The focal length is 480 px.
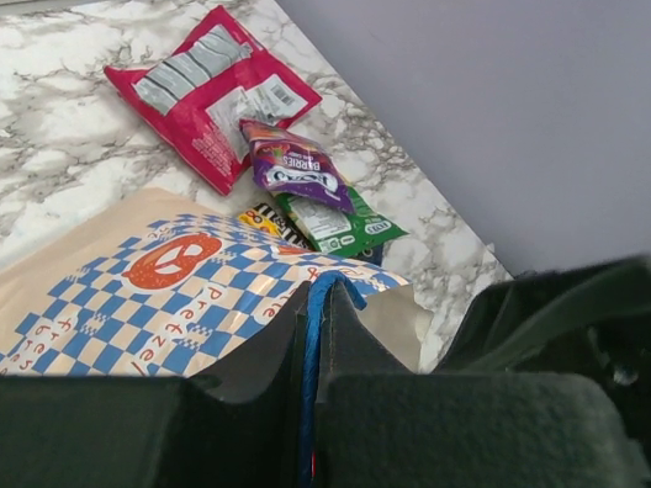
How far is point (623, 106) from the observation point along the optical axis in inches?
25.03

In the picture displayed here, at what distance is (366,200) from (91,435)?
69.7 cm

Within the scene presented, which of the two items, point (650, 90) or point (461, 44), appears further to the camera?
point (461, 44)

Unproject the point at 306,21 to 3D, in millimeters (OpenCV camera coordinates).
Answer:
(-35, -405, 867)

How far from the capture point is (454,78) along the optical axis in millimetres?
755

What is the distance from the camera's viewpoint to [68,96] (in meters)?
0.551

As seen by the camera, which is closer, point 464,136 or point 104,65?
point 104,65

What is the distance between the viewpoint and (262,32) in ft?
2.542

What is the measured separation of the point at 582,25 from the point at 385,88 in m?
0.322

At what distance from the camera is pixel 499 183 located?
79.2 centimetres

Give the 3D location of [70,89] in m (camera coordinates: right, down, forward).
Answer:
(-0.293, -0.178, 0.557)

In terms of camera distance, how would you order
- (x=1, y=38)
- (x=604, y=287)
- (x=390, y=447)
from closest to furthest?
(x=390, y=447) → (x=604, y=287) → (x=1, y=38)

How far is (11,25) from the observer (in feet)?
1.825

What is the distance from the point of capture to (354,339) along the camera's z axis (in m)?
0.096

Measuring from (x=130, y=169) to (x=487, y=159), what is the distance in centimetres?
54.6

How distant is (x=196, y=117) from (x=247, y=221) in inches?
5.25

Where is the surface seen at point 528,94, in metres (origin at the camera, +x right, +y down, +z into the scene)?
(0.302, -0.223, 0.700)

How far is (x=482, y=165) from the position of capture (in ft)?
2.610

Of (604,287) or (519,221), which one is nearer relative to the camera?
(604,287)

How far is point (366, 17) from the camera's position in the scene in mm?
795

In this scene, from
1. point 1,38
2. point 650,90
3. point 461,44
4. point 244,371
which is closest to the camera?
point 244,371

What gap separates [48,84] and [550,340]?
57.2cm

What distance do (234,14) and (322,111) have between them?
0.210m
